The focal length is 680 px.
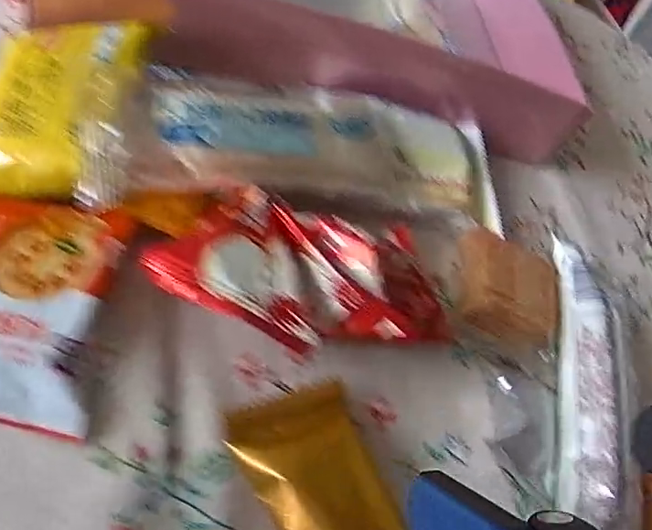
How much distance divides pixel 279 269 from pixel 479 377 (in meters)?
0.093

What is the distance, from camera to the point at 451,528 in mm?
121

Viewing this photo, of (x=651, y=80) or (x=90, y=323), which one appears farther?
(x=651, y=80)

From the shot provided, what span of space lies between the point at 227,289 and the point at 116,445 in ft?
0.174

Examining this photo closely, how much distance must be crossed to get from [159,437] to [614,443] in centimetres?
14.9

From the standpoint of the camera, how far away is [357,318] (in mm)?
204

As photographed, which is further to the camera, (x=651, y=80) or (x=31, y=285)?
(x=651, y=80)

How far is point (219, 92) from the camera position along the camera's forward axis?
220mm

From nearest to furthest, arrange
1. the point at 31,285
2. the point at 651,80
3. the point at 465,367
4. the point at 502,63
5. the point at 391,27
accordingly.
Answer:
the point at 31,285 < the point at 465,367 < the point at 391,27 < the point at 502,63 < the point at 651,80

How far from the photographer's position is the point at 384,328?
20.5 centimetres

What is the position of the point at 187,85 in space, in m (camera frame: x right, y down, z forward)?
(-0.043, -0.059, 0.215)

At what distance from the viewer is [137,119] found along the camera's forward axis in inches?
7.93

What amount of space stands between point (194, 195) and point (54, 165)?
45 millimetres

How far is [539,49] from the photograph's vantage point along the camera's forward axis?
1.129 feet

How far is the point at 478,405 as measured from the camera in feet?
0.775

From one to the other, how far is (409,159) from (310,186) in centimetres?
6.0

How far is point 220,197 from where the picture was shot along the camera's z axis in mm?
209

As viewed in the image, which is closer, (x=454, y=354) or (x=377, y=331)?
(x=377, y=331)

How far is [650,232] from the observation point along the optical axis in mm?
345

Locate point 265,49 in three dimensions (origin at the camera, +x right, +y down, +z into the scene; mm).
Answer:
(-22, -88, 271)

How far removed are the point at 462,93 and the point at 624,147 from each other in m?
0.153

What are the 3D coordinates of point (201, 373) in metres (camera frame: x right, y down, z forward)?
(-0.037, 0.033, 0.201)

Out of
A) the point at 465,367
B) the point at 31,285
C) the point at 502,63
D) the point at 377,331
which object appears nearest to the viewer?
the point at 31,285
